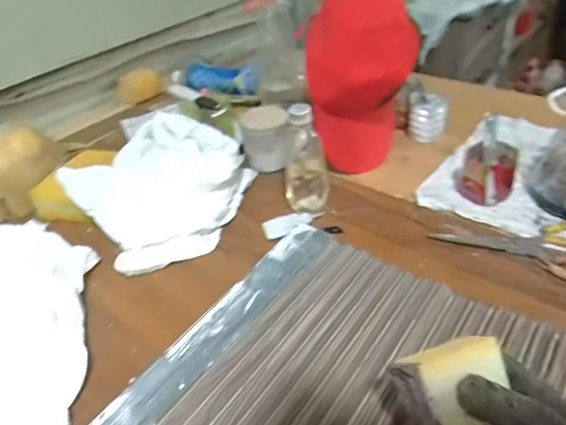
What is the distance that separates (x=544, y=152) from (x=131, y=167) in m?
0.687

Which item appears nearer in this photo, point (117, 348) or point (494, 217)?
point (117, 348)

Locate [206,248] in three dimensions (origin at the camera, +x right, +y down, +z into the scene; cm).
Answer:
(-10.9, 5.2, 64.8)

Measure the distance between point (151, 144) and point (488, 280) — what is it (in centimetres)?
52.8

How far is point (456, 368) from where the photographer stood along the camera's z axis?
1.076 ft

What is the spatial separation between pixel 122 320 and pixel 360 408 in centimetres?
31.3

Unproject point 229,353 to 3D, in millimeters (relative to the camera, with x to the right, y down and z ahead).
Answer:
(-55, 145, 469)

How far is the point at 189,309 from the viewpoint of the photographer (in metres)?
0.573

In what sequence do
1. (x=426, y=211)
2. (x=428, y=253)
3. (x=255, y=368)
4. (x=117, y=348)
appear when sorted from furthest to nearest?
(x=426, y=211) → (x=428, y=253) → (x=117, y=348) → (x=255, y=368)

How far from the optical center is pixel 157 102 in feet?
3.367

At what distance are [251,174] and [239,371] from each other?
15.47 inches

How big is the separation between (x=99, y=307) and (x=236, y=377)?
23.7cm

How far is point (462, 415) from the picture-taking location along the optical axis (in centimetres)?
31.3

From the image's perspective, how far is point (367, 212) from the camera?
677mm

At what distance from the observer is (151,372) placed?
1.498 feet

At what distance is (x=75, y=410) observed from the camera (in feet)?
1.526

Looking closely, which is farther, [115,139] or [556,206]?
[115,139]

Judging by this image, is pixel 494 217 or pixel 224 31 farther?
pixel 224 31

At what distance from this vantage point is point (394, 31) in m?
0.606

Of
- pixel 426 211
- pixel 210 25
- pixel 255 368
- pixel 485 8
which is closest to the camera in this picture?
pixel 255 368

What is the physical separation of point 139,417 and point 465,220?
49.1cm

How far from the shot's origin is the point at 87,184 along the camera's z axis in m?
0.699

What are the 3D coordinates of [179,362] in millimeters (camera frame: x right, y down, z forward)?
(-106, 154, 468)
